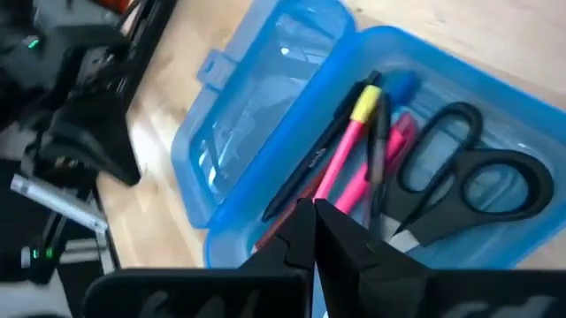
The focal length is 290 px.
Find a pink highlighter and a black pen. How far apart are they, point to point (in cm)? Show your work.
Pink highlighter: pixel (403, 131), depth ≈ 18.1 cm
Black pen: pixel (334, 129), depth ≈ 21.7 cm
Gap across the image ≈ 3.7 cm
Depth gap = 21.7 − 18.1 = 3.6 cm
Straight-line distance = √(gap across the image² + depth gap²) = √(3.7² + 3.6²) = 5.2 cm
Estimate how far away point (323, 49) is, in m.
0.249
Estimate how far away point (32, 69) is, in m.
0.219
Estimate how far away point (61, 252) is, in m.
0.573
